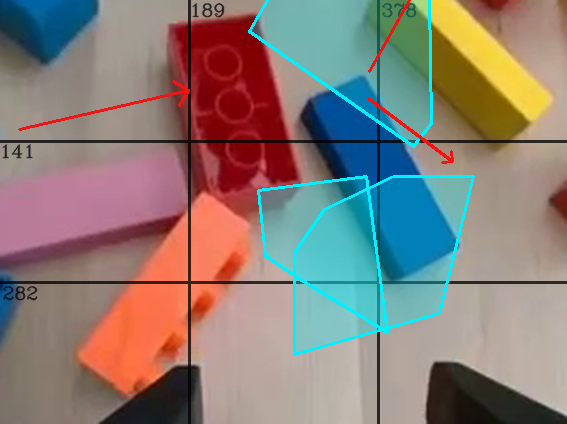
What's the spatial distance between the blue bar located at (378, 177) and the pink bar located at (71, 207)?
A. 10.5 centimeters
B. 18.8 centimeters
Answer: A
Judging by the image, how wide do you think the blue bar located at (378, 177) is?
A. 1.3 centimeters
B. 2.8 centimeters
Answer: B
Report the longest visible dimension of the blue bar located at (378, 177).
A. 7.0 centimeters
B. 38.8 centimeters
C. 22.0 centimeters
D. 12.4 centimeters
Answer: A
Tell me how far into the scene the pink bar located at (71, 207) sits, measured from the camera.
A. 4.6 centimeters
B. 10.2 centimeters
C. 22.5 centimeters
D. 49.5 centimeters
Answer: C
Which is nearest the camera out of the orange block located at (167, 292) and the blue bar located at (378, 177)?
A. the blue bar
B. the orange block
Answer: B
